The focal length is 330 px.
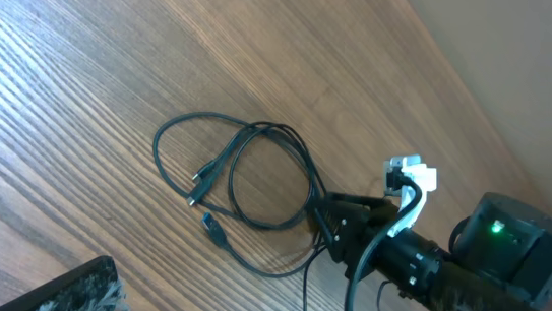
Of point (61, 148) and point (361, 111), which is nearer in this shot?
point (61, 148)

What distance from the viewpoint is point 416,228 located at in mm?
509

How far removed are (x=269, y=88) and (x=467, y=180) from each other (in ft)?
1.419

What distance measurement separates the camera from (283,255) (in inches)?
14.91

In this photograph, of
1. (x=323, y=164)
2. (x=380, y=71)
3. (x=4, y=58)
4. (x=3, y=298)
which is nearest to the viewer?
(x=3, y=298)

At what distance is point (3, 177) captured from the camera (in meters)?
0.259

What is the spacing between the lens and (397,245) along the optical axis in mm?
316

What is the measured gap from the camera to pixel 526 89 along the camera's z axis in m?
0.613

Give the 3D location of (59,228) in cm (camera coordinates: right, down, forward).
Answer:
(-18.0, 6.0, 27.3)

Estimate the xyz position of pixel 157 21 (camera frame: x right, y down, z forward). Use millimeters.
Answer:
(-123, -139, 344)

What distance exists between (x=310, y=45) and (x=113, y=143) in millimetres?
282

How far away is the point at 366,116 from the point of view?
48.8 cm

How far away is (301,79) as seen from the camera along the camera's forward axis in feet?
1.424

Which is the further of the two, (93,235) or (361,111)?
(361,111)

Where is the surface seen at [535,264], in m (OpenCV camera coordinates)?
(0.194, 0.082, 0.240)

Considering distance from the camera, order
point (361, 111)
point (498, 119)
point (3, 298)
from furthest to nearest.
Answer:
1. point (498, 119)
2. point (361, 111)
3. point (3, 298)

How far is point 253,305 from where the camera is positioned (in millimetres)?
351

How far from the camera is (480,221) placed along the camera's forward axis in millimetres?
267

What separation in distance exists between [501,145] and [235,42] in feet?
2.042

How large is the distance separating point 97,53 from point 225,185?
0.176m

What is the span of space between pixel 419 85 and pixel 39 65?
537 millimetres

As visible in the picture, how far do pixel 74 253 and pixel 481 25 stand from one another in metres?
0.681

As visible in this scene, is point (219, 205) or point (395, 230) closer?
point (395, 230)
